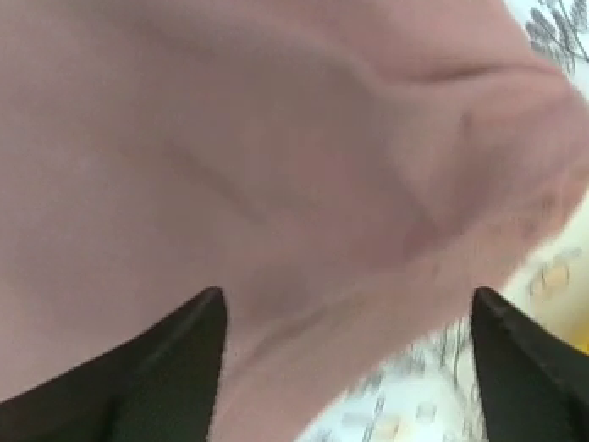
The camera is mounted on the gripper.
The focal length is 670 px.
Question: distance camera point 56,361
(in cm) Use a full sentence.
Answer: The distance from the camera to point 56,361 comes out to 17.6 cm.

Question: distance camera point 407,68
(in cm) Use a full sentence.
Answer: The distance from the camera to point 407,68 comes out to 15.0 cm.

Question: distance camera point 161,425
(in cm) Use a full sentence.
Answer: The distance from the camera to point 161,425 comes out to 10.5 cm.

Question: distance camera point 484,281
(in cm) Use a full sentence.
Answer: The distance from the camera to point 484,281 comes out to 18.0 cm.

